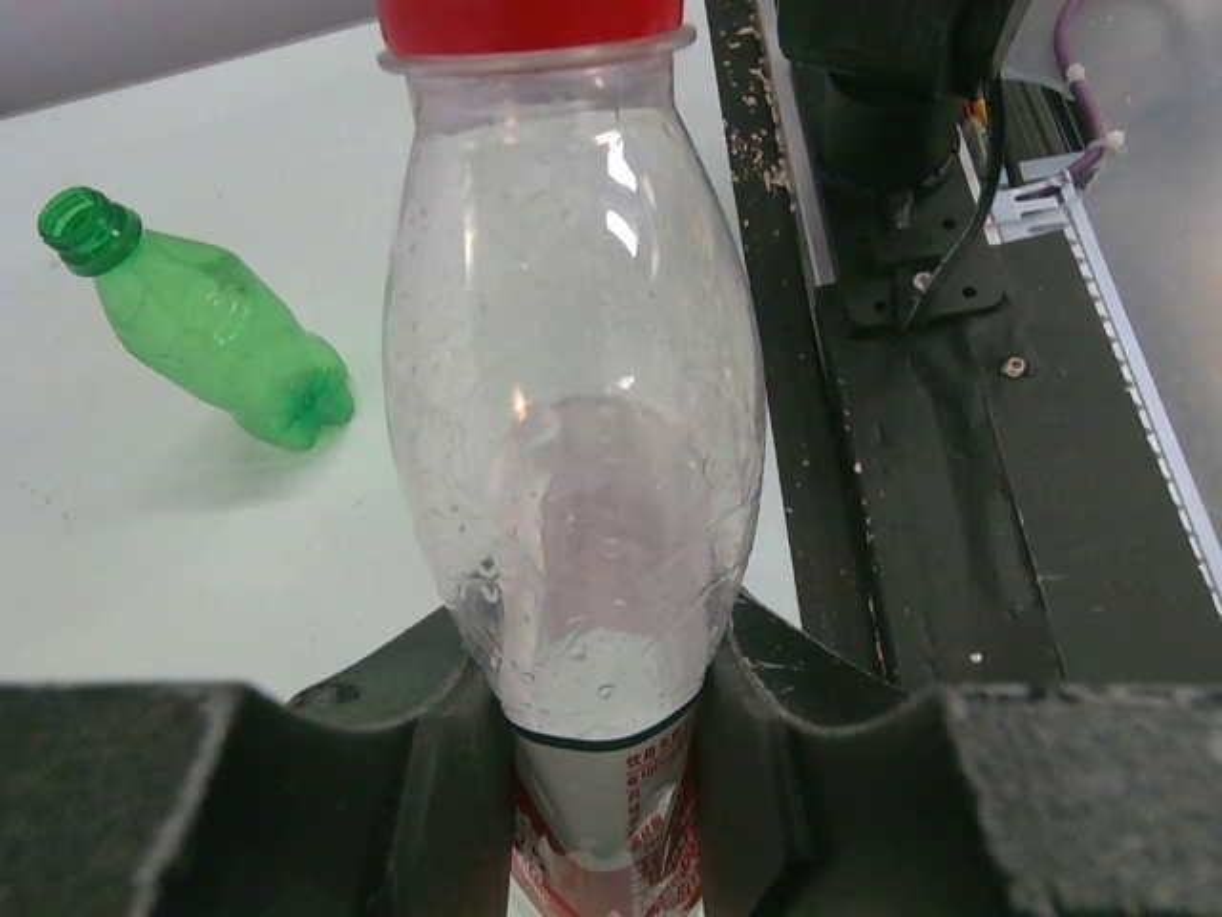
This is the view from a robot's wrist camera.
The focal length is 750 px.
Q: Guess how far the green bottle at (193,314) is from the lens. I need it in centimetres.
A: About 30.3 cm
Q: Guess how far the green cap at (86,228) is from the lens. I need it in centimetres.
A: About 27.1 cm
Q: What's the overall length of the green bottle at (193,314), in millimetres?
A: About 157 mm
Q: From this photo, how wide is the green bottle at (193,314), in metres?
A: About 0.059 m
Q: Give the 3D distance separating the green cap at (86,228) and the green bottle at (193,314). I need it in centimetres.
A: About 4.6 cm
